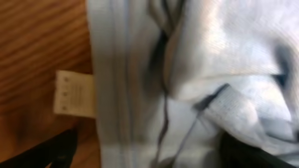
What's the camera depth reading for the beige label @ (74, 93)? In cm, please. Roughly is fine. 9 cm
